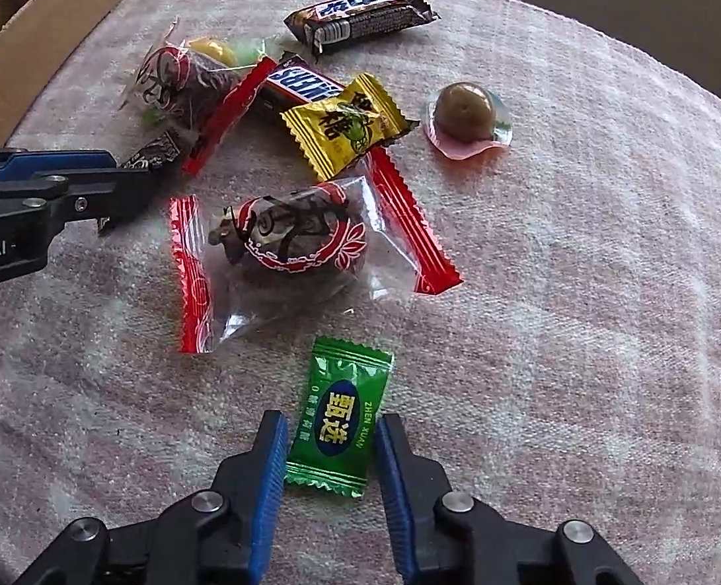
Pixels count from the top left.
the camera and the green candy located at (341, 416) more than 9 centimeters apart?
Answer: yes
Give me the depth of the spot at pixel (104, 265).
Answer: 14.0 centimeters
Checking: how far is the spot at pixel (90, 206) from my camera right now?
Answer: 11.7 centimeters
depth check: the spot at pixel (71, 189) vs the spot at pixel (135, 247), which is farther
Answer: the spot at pixel (135, 247)
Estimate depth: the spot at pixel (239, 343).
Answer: 13.2 centimeters
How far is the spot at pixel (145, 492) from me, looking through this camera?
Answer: 11.2 centimeters
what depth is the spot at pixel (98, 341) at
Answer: 13.0 centimeters
